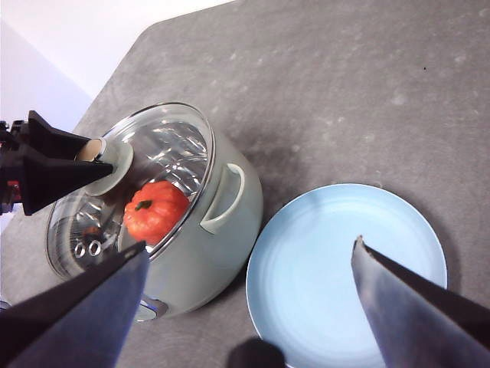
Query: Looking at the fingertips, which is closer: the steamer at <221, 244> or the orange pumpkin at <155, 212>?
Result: the steamer
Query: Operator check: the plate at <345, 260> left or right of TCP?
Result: right
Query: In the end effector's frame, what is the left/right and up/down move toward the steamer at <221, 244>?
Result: 1.2 inches left, 4.7 inches down
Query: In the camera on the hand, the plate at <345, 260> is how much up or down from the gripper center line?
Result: 5.5 inches down
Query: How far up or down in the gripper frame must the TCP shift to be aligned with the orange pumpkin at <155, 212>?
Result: 4.2 inches down
